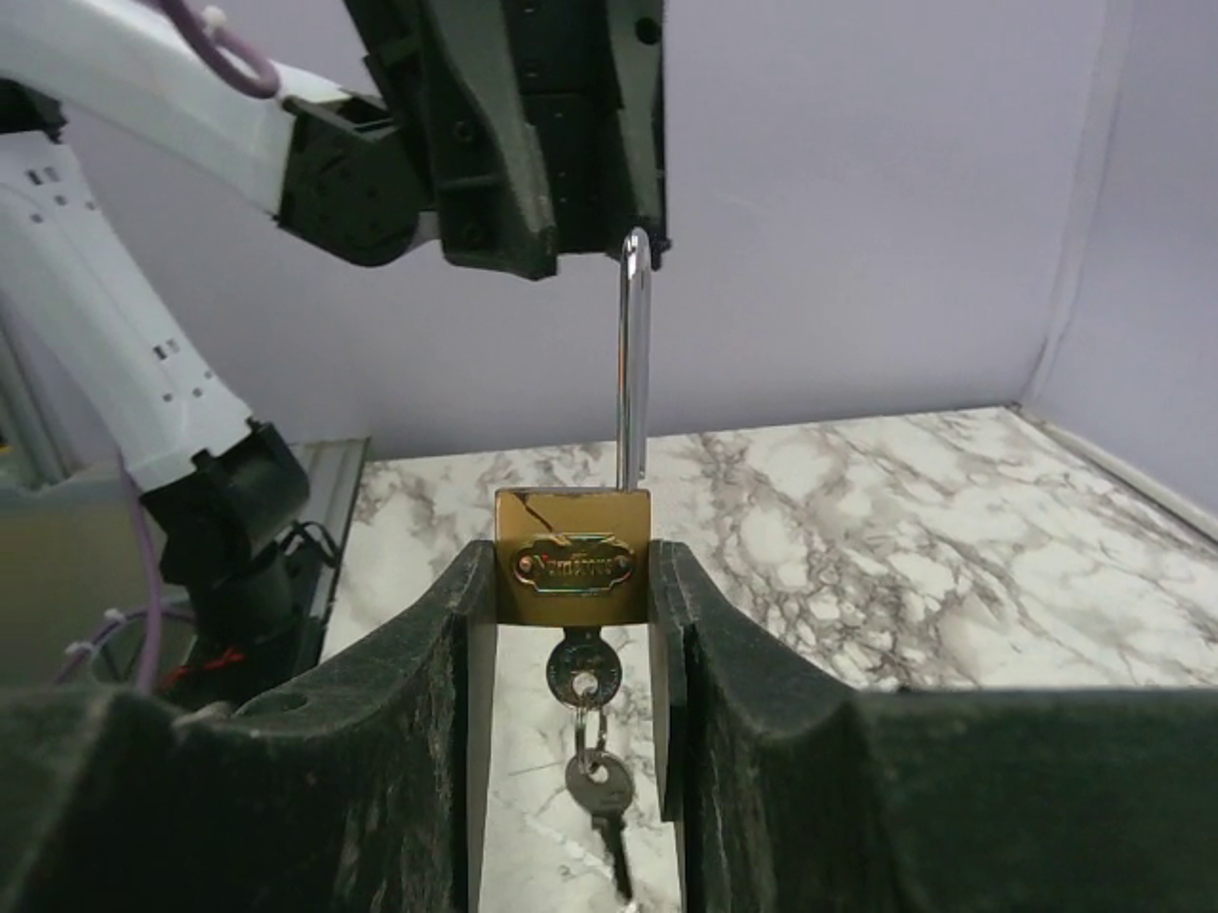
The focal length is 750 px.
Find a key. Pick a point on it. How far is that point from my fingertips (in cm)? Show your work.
Where the fingertips would meet: at (578, 552), depth: about 14.9 cm
Key: at (581, 666), depth: about 15.0 cm
Forward = object depth - fingertip depth = 15.0 - 14.9 = 0.1 cm
Right of the fingertips: about 0.1 cm
Down from the fingertips: about 2.3 cm
Straight-line distance = sqrt(forward^2 + right^2 + down^2) = sqrt(0.1^2 + 0.1^2 + 2.3^2) = 2.3 cm
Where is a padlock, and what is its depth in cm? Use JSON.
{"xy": [568, 543], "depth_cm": 14.1}
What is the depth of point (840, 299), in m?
0.786
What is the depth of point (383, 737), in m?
0.067
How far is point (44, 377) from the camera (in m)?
0.678
